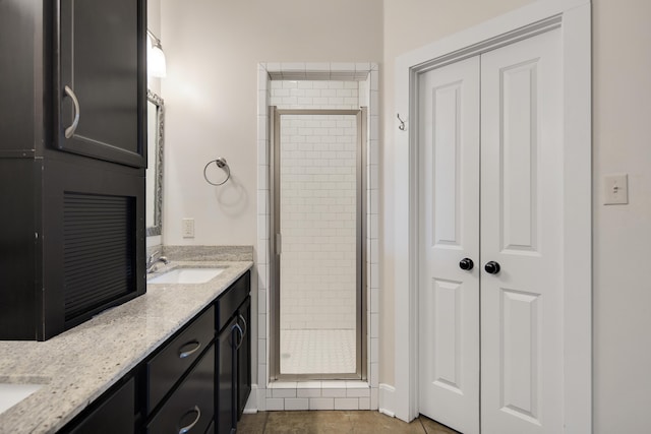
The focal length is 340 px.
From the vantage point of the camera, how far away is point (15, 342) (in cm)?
84

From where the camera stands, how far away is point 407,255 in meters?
1.94

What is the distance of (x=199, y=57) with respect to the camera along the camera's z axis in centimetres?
212

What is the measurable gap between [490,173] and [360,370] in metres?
1.46

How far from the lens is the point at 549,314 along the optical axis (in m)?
1.53

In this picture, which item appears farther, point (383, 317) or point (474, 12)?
point (383, 317)

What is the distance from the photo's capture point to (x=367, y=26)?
6.86 ft

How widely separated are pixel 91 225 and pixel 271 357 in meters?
1.53

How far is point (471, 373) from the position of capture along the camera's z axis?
1.78 m

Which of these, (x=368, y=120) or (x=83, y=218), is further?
(x=368, y=120)

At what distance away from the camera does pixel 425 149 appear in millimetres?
1951

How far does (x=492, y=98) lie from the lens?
1698 millimetres

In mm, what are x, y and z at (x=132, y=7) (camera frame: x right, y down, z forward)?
(-681, -741, 1214)

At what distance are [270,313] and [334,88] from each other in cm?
189

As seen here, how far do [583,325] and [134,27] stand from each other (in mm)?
2044

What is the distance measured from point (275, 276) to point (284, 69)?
1305 mm

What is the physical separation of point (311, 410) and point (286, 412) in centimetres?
15

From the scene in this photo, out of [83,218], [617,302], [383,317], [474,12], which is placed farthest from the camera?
[383,317]

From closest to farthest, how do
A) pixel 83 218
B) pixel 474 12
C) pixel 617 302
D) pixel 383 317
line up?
pixel 83 218 < pixel 617 302 < pixel 474 12 < pixel 383 317

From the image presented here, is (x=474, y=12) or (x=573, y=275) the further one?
(x=474, y=12)

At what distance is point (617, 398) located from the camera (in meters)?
1.30

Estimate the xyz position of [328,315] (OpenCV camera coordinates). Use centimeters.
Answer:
(2, 90, 313)

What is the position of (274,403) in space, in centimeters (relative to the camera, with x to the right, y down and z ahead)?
(-31, 113, 209)
